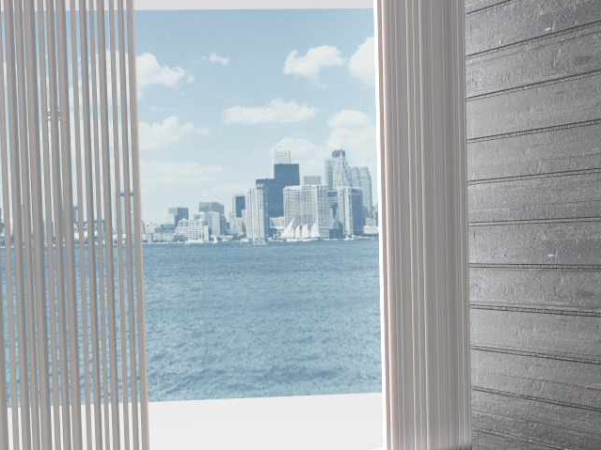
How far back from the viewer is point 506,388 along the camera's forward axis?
8.02 ft

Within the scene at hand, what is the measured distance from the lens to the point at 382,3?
305 centimetres

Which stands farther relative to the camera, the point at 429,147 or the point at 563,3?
the point at 429,147

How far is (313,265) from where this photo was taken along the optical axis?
31.9 meters

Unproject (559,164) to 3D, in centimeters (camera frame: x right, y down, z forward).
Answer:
(70, -16, 230)

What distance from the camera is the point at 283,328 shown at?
31.7 meters

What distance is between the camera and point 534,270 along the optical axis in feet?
7.75

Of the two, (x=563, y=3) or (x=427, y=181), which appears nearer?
(x=563, y=3)

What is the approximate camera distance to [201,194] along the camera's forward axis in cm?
3153

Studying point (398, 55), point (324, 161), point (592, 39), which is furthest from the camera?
point (324, 161)

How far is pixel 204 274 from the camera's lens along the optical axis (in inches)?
1240

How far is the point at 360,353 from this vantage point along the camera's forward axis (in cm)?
3197

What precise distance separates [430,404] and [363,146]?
2935cm

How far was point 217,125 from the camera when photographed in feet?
104

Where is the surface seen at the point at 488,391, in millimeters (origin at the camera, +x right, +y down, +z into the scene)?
(569, 504, 2508)

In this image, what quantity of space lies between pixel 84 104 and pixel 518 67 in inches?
48.5

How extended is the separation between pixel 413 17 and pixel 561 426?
158 cm

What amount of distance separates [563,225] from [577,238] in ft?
0.18

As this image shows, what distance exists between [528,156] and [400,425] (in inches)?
45.1

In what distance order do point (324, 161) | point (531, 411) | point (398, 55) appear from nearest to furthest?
point (531, 411) < point (398, 55) < point (324, 161)

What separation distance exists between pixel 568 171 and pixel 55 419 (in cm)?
156

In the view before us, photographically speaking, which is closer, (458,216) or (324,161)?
(458,216)

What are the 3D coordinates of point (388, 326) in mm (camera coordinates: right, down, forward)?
(323, 371, 3034)
